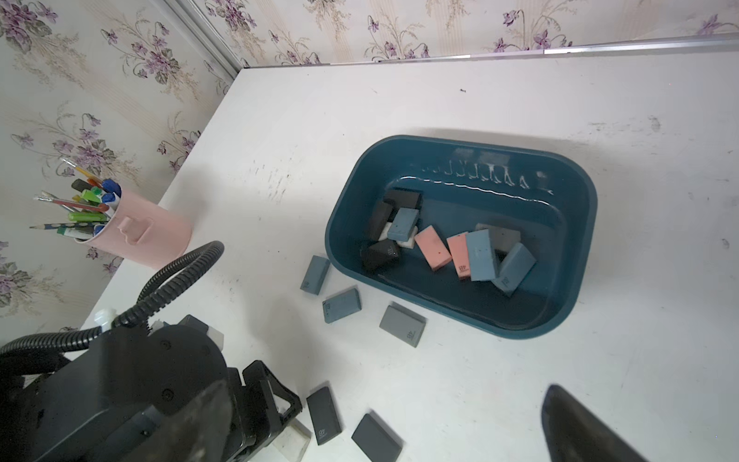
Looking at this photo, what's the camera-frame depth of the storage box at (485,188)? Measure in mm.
The camera is 356 millimeters from the storage box at (485,188).
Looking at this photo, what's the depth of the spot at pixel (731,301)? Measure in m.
It's about 0.242 meters away.
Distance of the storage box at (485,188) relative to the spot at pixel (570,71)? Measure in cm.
Straight line: 19.0 centimeters.
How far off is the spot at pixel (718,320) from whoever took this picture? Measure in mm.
Its depth is about 241 millimeters.
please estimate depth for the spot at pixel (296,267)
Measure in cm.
About 43.0 centimeters from the camera.
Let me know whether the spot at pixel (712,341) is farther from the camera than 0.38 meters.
No
